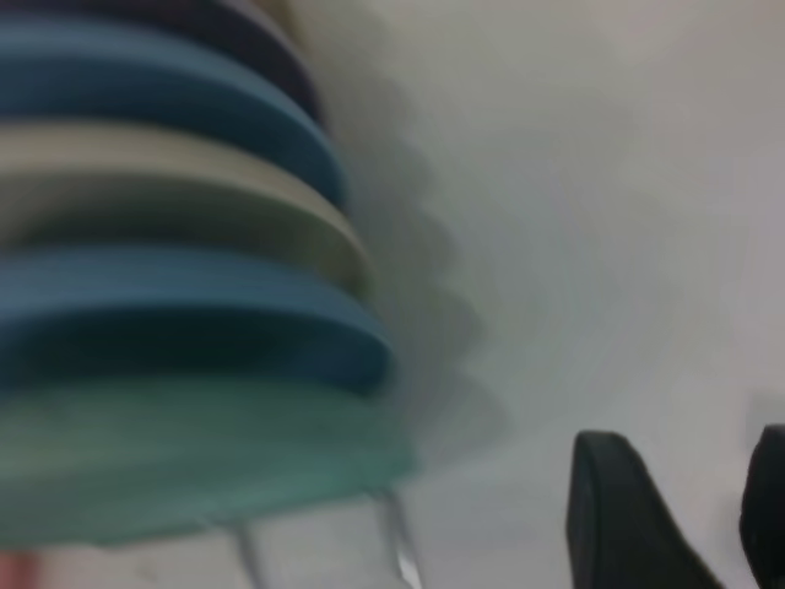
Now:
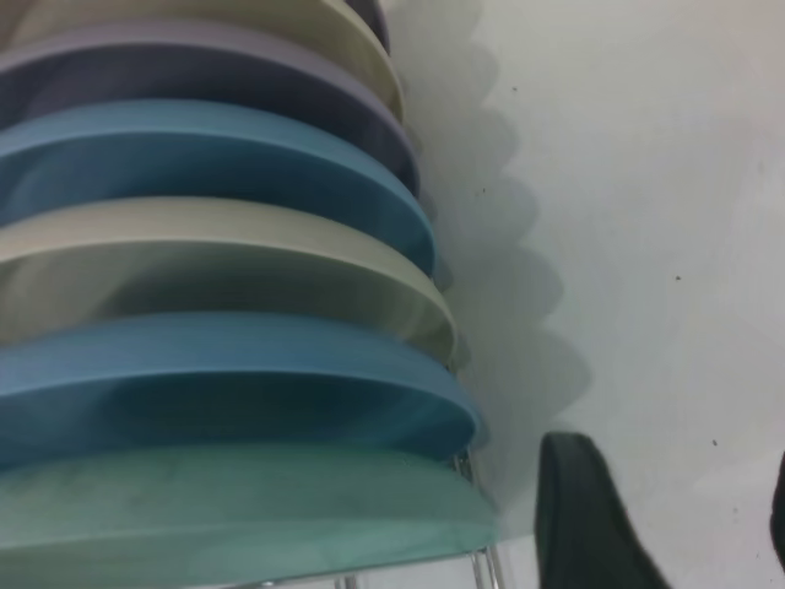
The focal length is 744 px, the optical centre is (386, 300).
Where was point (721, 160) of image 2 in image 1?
[600, 147]
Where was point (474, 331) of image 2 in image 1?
[371, 290]
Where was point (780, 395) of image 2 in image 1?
[642, 346]
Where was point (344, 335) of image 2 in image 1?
[298, 278]
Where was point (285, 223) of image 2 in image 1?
[244, 169]
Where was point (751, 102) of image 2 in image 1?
[626, 100]
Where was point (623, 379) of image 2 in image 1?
[511, 333]
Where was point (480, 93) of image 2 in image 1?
[380, 68]
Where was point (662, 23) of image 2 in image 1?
[553, 24]
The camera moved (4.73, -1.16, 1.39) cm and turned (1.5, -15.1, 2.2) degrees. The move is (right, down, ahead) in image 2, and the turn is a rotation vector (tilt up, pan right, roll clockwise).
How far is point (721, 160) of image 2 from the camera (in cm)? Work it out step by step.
Match in image 1: (600, 147)
Lens distortion: small
Without the rotation = (600, 147) rotated by (-1.5, 15.1, -2.2) degrees = (827, 137)
Parallax in x = 827 − 721 = 106 px
Pixels from centre = 827 − 386 = 441 px
Depth = (focal length × move right − pixels from centre × move ahead) / parallax = (744 × 4.73 − 441 × 1.39) / 106 = (3519.12 − 612.99) / 106 = 2906.13 / 106 = 27.4 cm
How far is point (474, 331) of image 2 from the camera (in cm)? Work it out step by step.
Match in image 1: (371, 290)
Lens distortion: small
Without the rotation = (371, 290) rotated by (-1.5, 15.1, -2.2) degrees = (571, 306)
Parallax in x = 571 − 474 = 97 px
Pixels from centre = 571 − 386 = 185 px
Depth = (focal length × move right − pixels from centre × move ahead) / parallax = (744 × 4.73 − 185 × 1.39) / 97 = (3519.12 − 257.15) / 97 = 3261.97 / 97 = 33.6 cm
